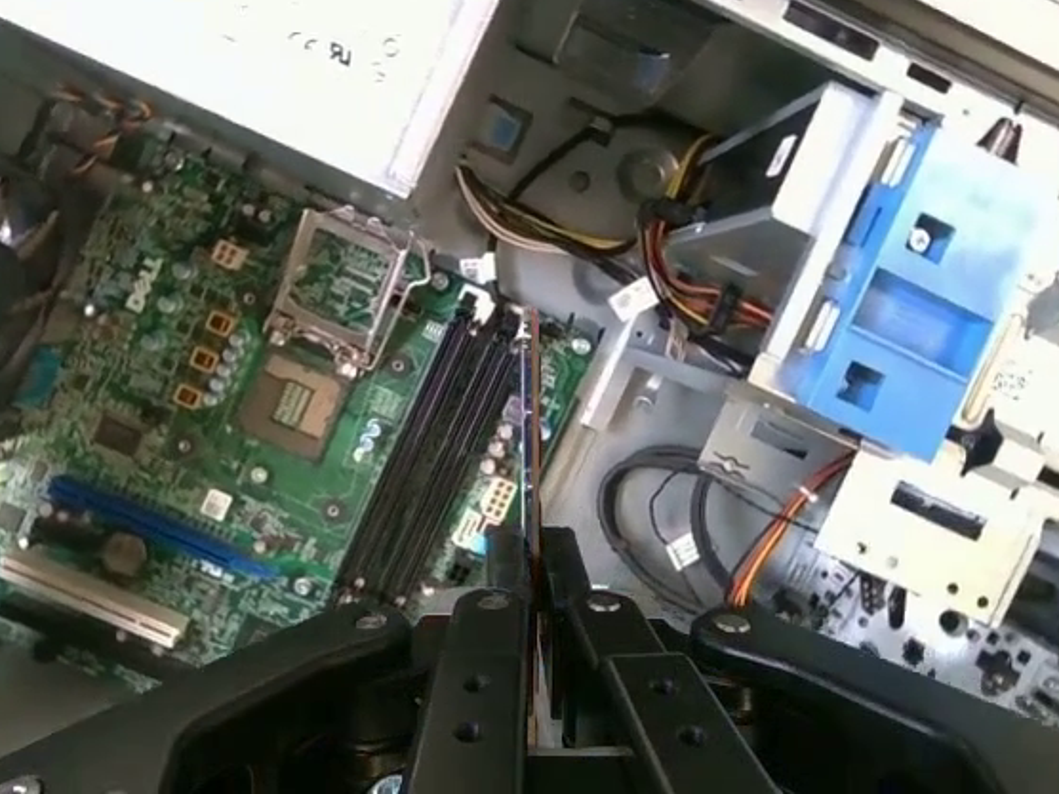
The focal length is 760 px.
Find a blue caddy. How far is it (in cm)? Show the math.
Position in the image: (898, 297)
Opposite edges: (851, 429), (984, 151)
Size in the image = √((984 - 851)² + (429 - 151)²) = 308 px
Physical size ≈ 8.2 cm
Distance from the camera = focal length × physical size / size in the image = 760 × 8.2 / 308 = 20.2 cm
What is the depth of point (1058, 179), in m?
0.204
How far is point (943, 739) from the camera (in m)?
0.081
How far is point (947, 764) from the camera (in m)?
0.080
